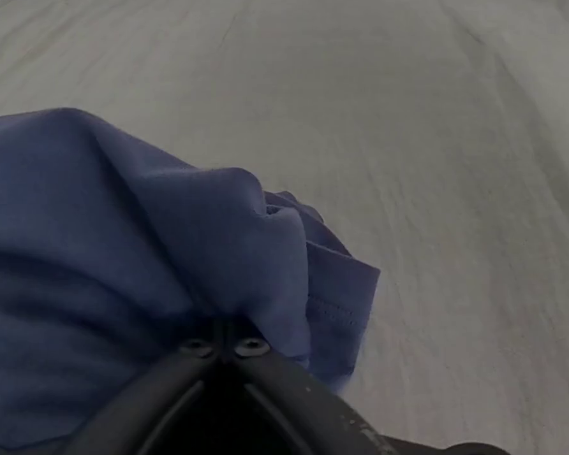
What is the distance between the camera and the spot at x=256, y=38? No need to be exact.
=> 29 cm
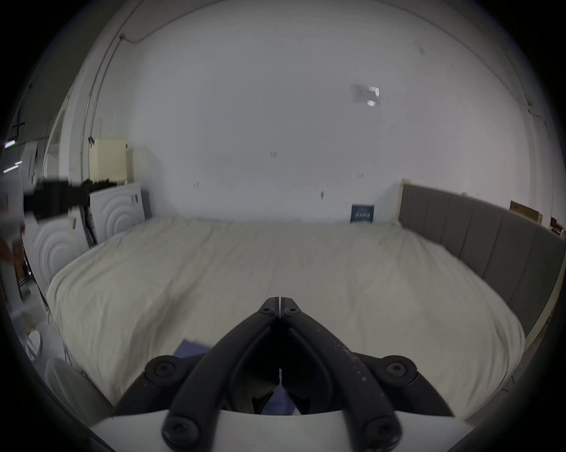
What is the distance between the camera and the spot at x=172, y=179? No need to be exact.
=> 122 cm
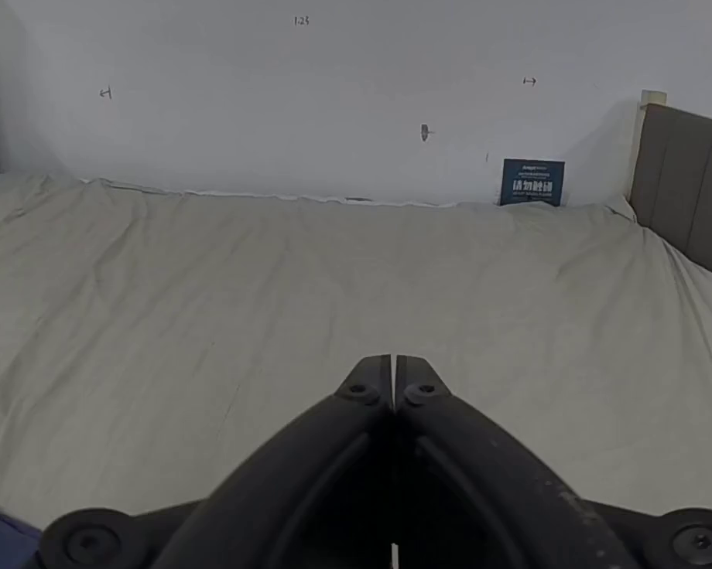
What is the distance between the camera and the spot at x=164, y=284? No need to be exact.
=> 70 cm
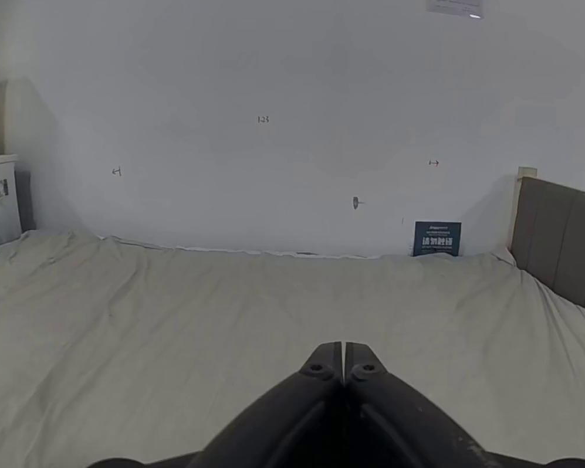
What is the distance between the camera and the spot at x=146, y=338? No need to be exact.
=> 63 cm
